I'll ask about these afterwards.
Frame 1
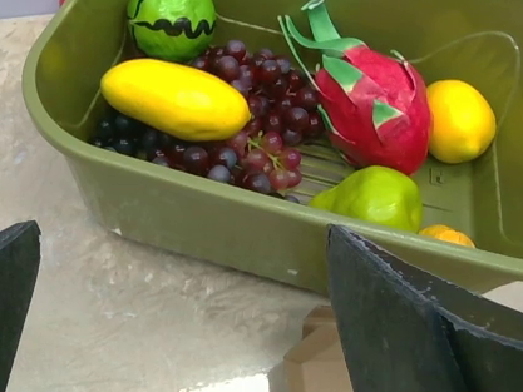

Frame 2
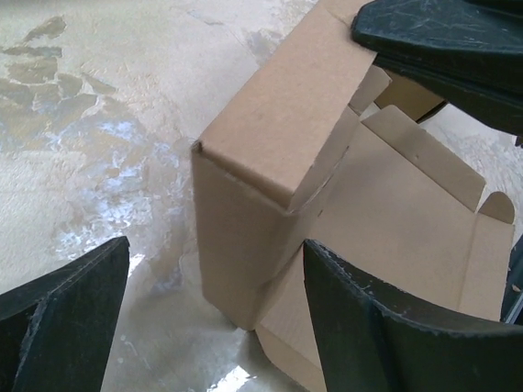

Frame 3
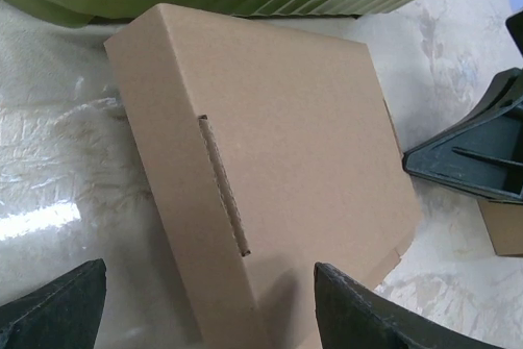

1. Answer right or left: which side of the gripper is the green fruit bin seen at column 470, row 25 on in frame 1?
right
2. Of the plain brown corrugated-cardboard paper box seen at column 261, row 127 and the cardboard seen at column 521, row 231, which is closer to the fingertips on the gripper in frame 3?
plain brown corrugated-cardboard paper box
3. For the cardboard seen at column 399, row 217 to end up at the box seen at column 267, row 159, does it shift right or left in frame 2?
left
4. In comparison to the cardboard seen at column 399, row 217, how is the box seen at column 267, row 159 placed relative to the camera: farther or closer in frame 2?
closer
